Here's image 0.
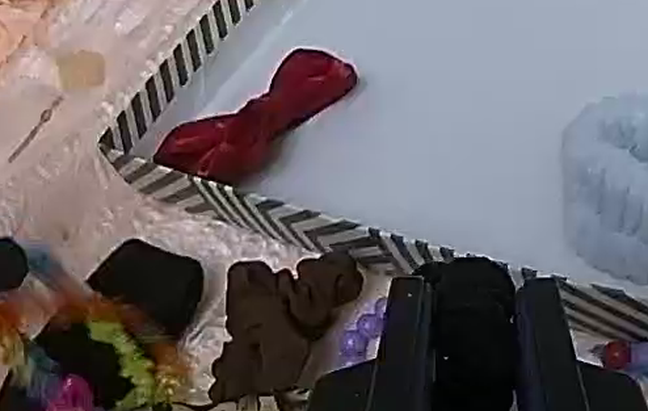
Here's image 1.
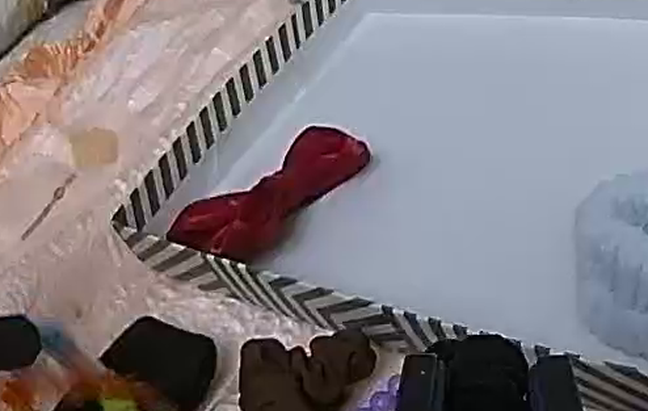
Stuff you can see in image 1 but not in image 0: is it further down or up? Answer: Up.
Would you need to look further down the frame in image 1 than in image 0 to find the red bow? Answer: Yes.
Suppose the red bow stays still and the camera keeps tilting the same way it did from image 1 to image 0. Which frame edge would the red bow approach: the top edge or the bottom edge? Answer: The top edge.
